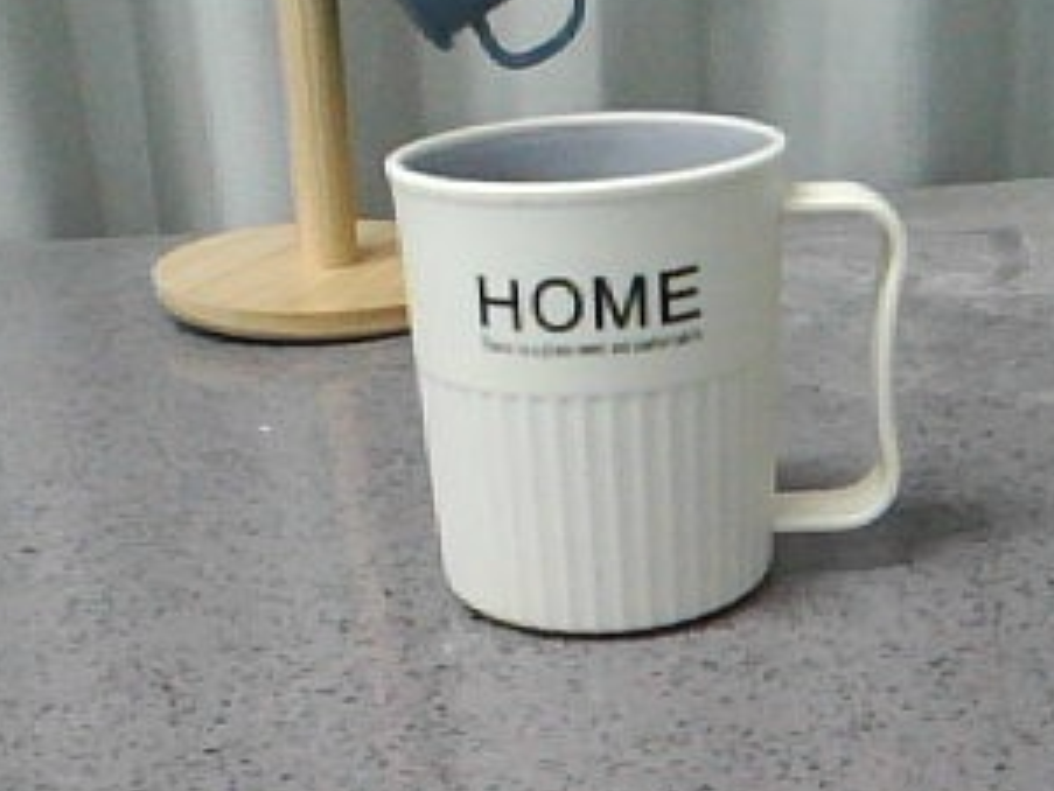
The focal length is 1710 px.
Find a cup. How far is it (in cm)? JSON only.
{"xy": [597, 372], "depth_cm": 32.8}
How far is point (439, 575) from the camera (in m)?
0.40
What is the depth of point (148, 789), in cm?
31.3
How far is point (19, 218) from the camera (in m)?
0.75
